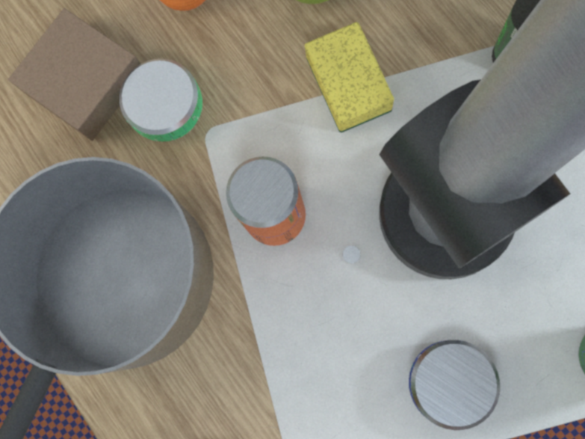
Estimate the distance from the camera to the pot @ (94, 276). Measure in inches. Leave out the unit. 30.5
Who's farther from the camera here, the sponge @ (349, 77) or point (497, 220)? sponge @ (349, 77)
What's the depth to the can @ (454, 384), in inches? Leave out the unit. 27.4
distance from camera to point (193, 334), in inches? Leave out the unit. 29.9
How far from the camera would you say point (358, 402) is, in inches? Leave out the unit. 28.9
